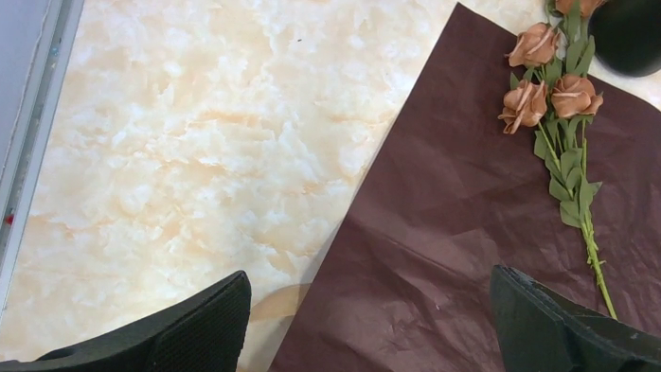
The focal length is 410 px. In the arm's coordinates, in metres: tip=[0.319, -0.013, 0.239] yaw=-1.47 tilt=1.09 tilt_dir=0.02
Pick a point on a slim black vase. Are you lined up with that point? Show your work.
Slim black vase: at (645, 30)
Spot straight below the gripper: (338, 300)
Error right in the image ≈ 0.287 m
Error up in the image ≈ 0.255 m
Image right, in the arm's axes = (cos(yaw), sin(yaw)) = (cos(-1.47), sin(-1.47)) = (0.101, -0.995)
Image up, in the arm's axes = (-sin(yaw), cos(yaw)) = (0.995, 0.101)
Move = error right · image right + error up · image up = 0.287 · (0.101, -0.995) + 0.255 · (0.995, 0.101) = (0.283, -0.260) m
Goal = tip + move = (0.319, -0.013) + (0.283, -0.260) = (0.602, -0.273) m
Distance to move = √(0.283² + (-0.260)²) = 0.384 m
Lined up (within 0.02 m)? 0.384 ≥ 0.02, so no
